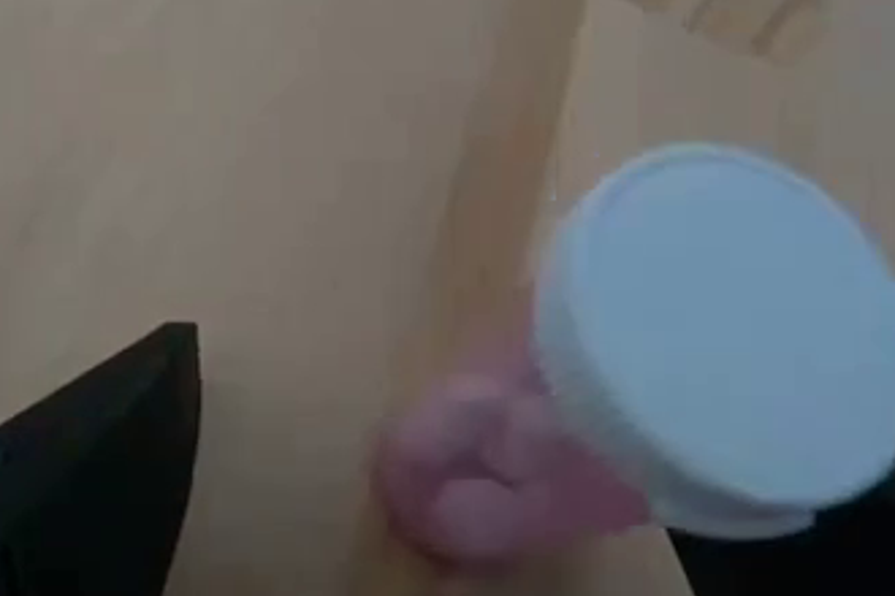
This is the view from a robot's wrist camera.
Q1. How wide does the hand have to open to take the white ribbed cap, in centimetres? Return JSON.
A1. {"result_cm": 2.6}

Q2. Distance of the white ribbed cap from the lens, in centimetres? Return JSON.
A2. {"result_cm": 5.9}

